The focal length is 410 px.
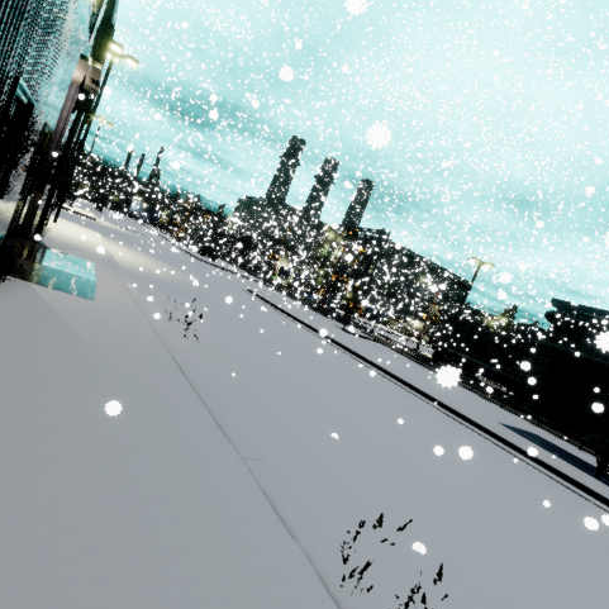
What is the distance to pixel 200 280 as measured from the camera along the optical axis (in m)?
25.9

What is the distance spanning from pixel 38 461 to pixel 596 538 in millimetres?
10455

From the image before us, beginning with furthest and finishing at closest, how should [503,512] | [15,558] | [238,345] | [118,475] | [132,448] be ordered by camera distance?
[238,345] → [503,512] → [132,448] → [118,475] → [15,558]

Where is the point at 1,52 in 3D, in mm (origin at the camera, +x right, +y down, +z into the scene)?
(-2924, -2424, 3657)

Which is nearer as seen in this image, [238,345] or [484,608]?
[484,608]

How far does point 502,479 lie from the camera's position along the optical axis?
33.3 ft

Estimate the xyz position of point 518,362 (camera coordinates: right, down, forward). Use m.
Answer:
(14.40, 4.00, 29.01)

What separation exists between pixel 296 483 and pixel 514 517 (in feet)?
16.1

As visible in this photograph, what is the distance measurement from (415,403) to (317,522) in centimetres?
1121

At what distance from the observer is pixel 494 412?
19.8m

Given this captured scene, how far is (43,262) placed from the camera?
9.80 meters

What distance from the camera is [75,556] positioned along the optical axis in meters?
2.64

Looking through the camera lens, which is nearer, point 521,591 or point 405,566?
point 405,566

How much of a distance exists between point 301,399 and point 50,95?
7.95 meters

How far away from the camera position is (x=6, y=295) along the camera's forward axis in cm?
698

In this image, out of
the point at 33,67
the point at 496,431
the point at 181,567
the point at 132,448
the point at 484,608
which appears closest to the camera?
the point at 181,567

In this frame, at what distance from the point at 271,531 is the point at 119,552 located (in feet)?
4.87

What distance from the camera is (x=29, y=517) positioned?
2.75 m

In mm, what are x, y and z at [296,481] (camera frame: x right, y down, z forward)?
(-131, 2446, 5593)

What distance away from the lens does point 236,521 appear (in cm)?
375

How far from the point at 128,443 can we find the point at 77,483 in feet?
2.97

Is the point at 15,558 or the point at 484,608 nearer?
the point at 15,558

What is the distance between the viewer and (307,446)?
695cm
